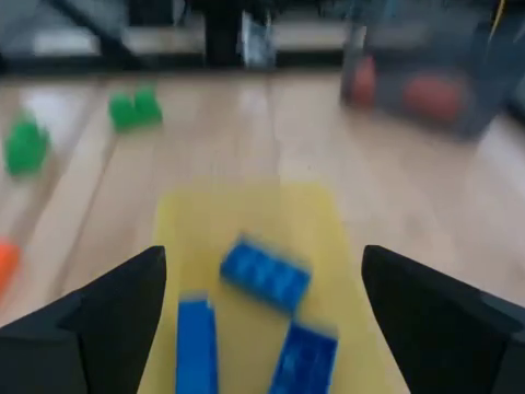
The green block at [26, 142] is at a depth of 367 millimetres.
A gripper closing on the green block at [26, 142] needs an opening of about 45 millimetres.
Between the blue block at [197, 345] and the yellow bin, the more distant from the lens is the yellow bin.
